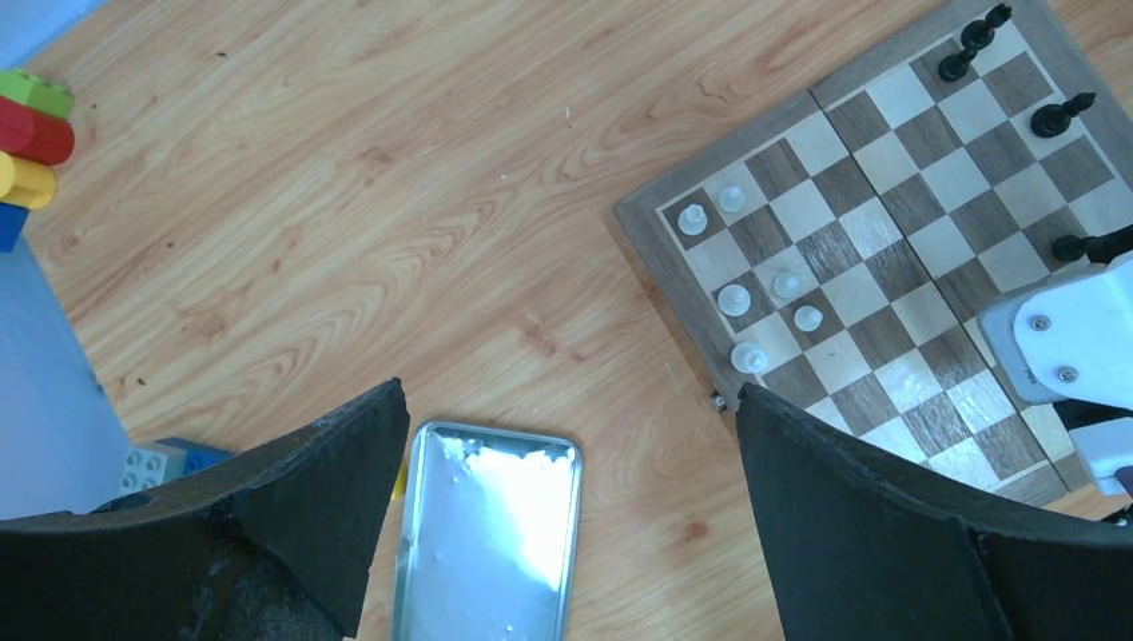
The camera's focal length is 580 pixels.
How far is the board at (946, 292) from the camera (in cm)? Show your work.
Physical size ≈ 28.5 cm
Edge pixels: (821, 82), (1065, 490)
Apparent size = sqrt((1065 - 821)^2 + (490 - 82)^2) = 475 px
Depth = focal length * physical size / apparent size = 580 * 28.5 / 475 = 34.8 cm
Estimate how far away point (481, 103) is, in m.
0.42
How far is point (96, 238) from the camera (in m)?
0.46
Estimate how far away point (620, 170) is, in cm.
40.3
